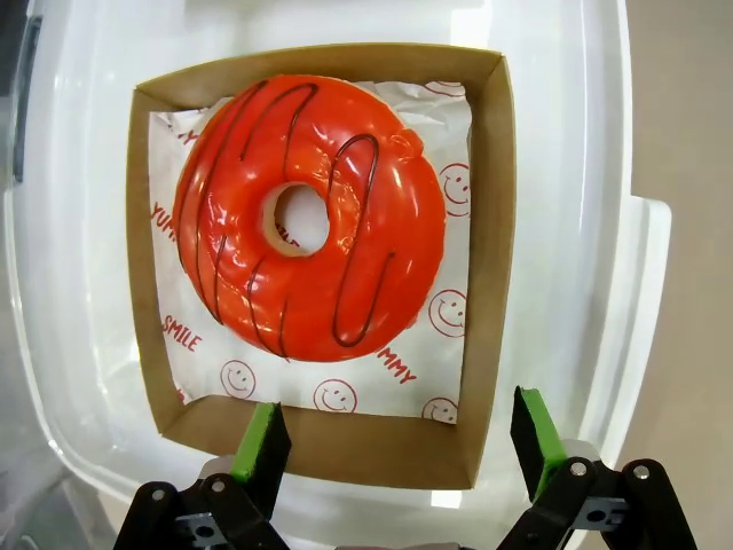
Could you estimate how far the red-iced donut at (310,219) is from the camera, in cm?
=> Around 14.8 cm.
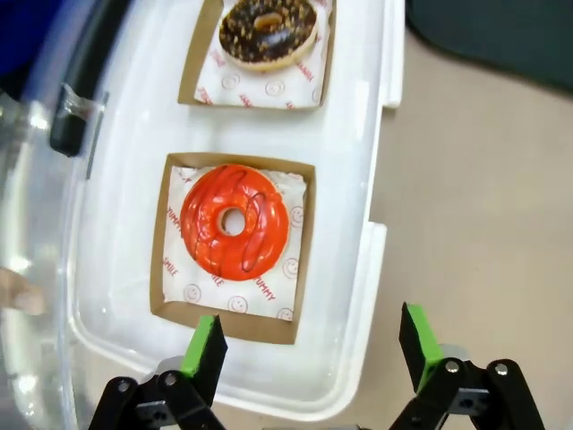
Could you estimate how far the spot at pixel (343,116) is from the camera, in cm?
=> Around 27.3 cm.
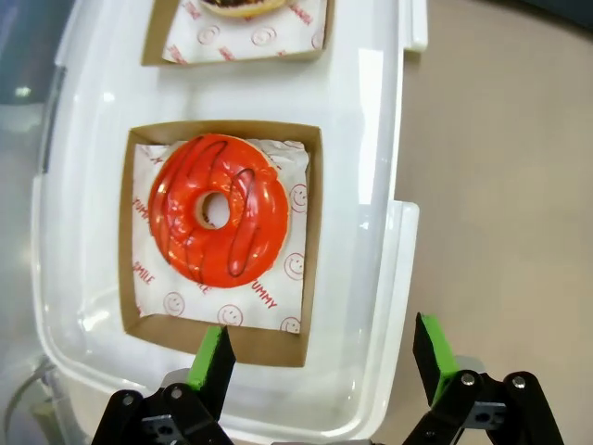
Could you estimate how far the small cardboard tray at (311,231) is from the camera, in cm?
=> Around 21.0 cm.
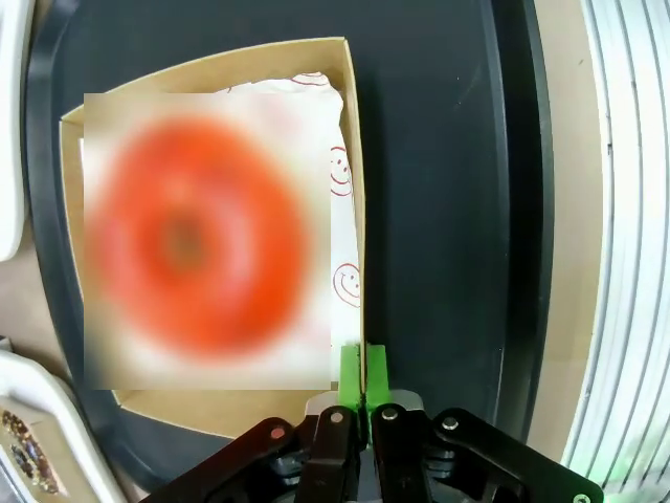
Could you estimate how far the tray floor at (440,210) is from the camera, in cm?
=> Around 14.0 cm.
